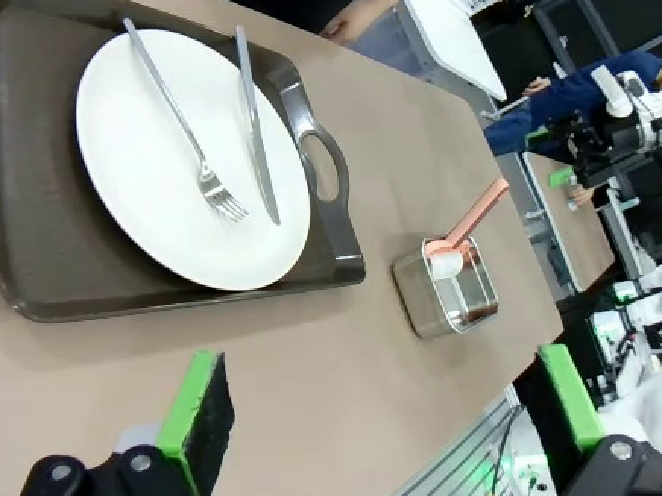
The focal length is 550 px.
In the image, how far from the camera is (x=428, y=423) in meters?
0.616

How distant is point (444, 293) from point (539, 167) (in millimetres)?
1685

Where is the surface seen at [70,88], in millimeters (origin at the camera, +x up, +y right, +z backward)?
(125, -213, -400)

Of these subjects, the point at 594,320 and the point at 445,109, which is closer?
the point at 445,109

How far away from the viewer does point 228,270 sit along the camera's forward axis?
44.3 centimetres

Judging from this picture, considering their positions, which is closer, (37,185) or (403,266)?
(37,185)

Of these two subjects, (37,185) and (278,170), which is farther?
(278,170)

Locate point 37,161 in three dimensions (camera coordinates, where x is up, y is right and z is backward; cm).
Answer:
(5.9, -21.4, -35.8)

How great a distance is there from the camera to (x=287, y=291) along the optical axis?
1.623 ft

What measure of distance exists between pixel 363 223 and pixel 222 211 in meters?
0.243

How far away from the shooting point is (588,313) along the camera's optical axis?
79.74 inches

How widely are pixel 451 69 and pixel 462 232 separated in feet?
2.856

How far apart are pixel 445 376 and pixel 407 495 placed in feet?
0.726

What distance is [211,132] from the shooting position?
497 millimetres

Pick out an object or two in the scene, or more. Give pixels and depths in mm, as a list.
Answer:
- pan [459,295]: 794 mm

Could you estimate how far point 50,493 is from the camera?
0.295 feet

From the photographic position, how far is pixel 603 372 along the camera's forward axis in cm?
188.4

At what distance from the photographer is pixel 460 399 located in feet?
2.290
